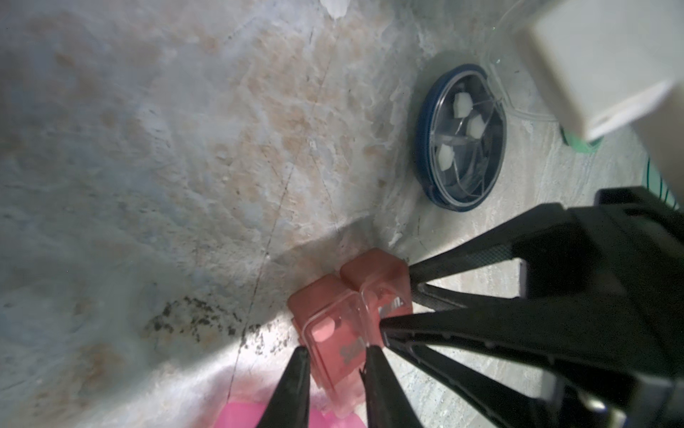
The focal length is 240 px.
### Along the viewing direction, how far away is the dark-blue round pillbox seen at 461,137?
0.140 meters

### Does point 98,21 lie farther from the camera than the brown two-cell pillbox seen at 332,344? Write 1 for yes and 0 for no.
0

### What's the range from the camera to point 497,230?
0.119 meters

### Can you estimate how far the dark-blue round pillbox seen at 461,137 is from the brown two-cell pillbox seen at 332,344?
0.126 meters

